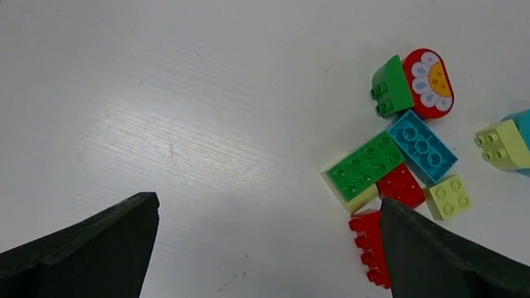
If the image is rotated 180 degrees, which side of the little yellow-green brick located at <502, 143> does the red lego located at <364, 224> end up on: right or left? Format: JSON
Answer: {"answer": "right"}
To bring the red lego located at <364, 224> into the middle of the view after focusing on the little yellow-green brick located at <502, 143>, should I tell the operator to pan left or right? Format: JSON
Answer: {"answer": "left"}
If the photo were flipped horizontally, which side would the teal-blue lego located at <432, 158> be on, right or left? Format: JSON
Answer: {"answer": "left"}
